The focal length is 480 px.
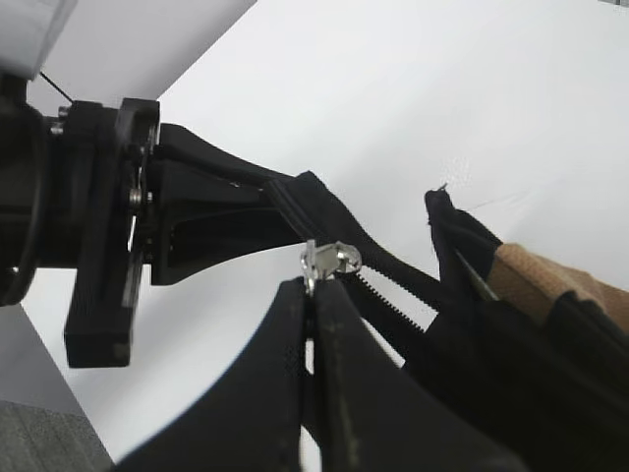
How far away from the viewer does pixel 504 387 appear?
15.6 centimetres

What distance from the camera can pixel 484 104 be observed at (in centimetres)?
41.8

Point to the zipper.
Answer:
(329,260)

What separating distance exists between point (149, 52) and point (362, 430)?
24.77 inches

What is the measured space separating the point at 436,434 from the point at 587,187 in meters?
0.347

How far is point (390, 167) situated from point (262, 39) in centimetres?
25.2

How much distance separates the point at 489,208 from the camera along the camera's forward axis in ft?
1.220

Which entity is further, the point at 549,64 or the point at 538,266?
the point at 549,64

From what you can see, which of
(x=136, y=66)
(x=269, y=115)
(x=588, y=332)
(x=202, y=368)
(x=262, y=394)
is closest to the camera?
(x=262, y=394)

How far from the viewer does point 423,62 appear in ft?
1.521

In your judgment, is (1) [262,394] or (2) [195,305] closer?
(1) [262,394]

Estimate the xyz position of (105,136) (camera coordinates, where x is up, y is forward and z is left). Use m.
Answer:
(0.031, 0.182, 0.079)

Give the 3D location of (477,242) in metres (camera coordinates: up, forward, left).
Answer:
(-0.009, 0.183, -0.061)

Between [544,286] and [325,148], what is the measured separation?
0.315 meters

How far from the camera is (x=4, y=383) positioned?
0.744 m

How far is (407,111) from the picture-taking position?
17.50 inches

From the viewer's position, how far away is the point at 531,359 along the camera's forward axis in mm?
152

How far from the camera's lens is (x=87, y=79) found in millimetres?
588
